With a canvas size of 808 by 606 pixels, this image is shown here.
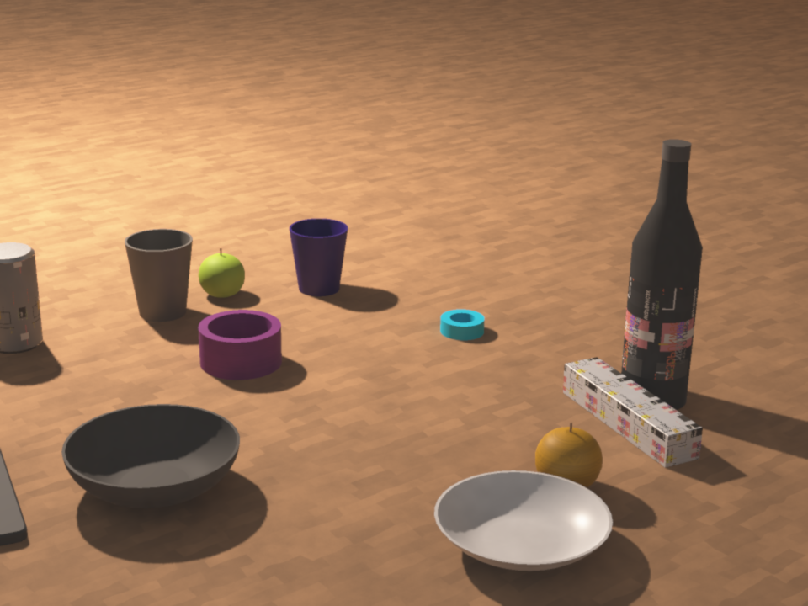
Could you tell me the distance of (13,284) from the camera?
159.4 centimetres

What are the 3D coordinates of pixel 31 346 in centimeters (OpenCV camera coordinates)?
(-45.2, 5.3, 163.5)

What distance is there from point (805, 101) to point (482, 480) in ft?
6.07

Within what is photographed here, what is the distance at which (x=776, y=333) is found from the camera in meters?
1.72

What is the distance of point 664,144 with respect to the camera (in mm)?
1428

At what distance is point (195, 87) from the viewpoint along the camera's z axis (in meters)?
2.91

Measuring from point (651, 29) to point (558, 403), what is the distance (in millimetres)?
2291

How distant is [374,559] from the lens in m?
1.23

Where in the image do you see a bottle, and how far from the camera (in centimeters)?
[664, 286], 145.4 centimeters

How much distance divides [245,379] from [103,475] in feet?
0.87

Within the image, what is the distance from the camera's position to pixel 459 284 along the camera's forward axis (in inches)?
73.42

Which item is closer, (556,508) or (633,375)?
(556,508)

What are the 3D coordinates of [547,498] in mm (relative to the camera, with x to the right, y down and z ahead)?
(139, 190, 1306)

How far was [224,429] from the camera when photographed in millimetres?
1376

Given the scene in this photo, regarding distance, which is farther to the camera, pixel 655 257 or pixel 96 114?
pixel 96 114

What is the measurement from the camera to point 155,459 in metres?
1.38

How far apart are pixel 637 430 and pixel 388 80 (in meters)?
1.72

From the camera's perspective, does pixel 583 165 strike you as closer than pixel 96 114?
Yes
